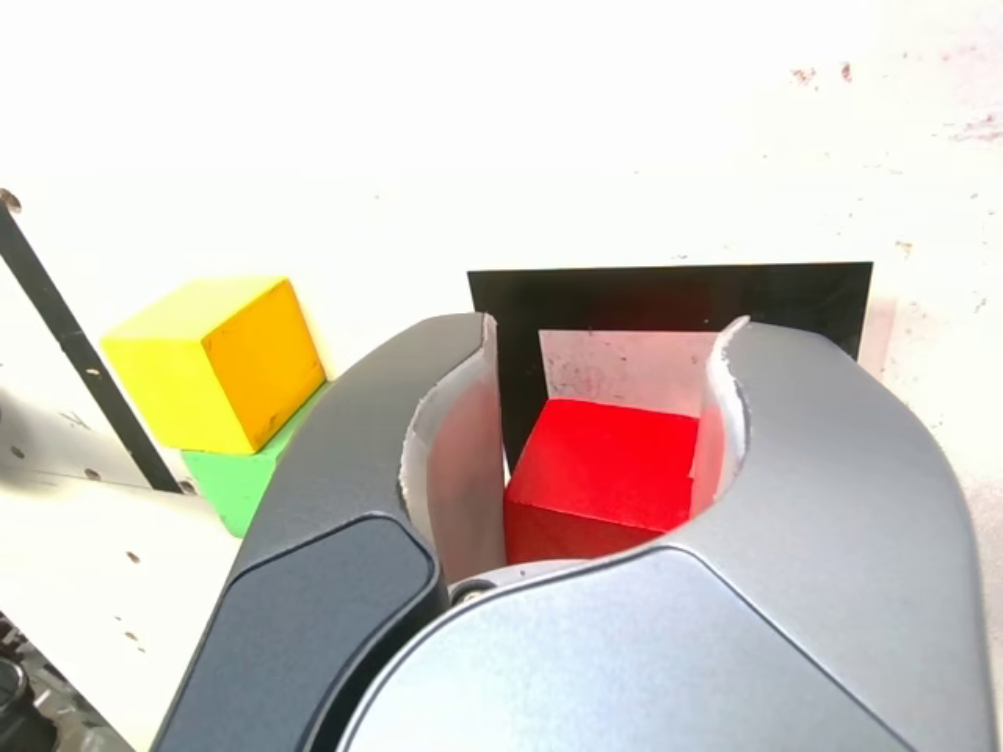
If tape were laid horizontally from the left edge of the picture, which would it reach using less tape, the green cube at [231, 478] or the black strip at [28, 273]?
=> the black strip
Which object has less sideways clearance from the picture's right border, the yellow cube at [217, 364] or the black strip?
=> the yellow cube
With x increasing rightward, is the step dx from the image centre to the green cube at [231, 478] positive?
=> no
To push the yellow cube at [217, 364] off the farther of the photo's left and right edges, which side of it do I poke, left or right?
=> left
